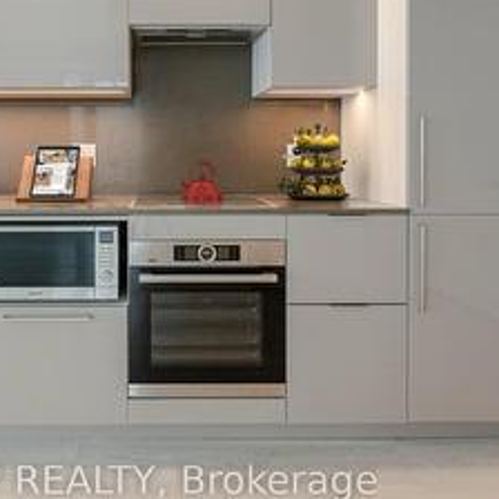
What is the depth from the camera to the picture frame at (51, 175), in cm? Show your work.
Opposite edges: (54, 145), (54, 199)
Physical size parallel to the image plane ≈ 25.2 cm
Apparent size = 199 − 145 = 54 px
Focal length ≈ 660 px
Depth = focal length × physical size ÷ apparent size = 660 × 25.2 ÷ 54 = 308.0 cm
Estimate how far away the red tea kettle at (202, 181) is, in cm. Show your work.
Opposite edges: (203, 161), (203, 205)
Physical size parallel to the image plane ≈ 19.2 cm
Apparent size = 205 − 161 = 44 px
Depth = focal length × physical size ÷ apparent size = 660 × 19.2 ÷ 44 = 288.0 cm
